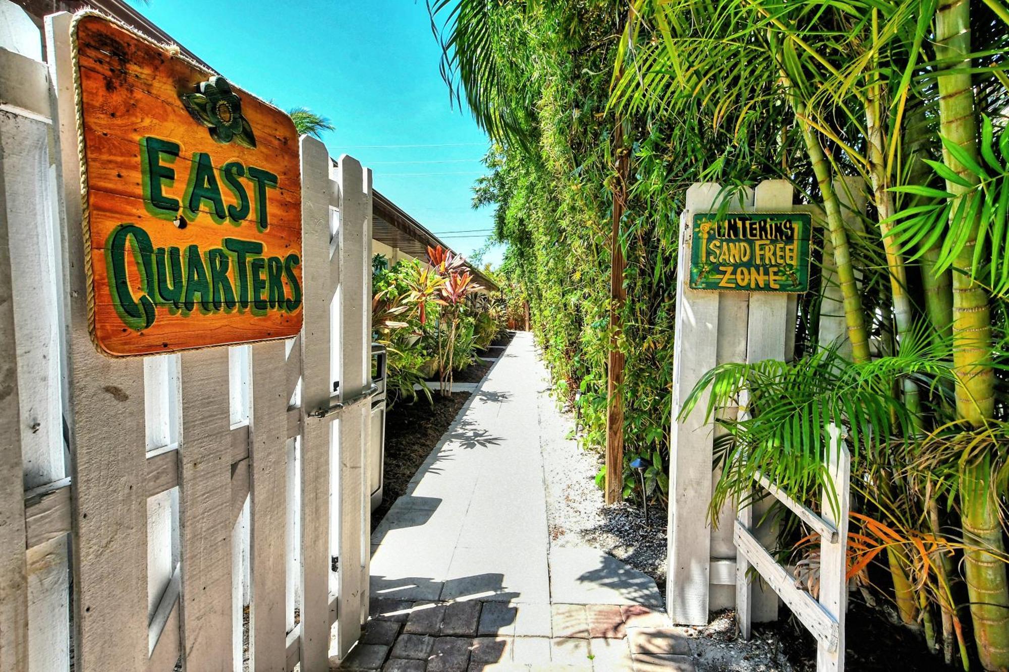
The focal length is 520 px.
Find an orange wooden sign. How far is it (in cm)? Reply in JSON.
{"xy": [183, 200], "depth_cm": 119.1}
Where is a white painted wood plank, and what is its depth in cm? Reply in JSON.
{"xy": [97, 436], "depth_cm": 107.8}
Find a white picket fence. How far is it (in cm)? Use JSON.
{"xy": [694, 454], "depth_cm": 212.0}
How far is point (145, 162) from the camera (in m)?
1.116
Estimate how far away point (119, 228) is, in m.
1.076
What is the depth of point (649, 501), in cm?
301.5
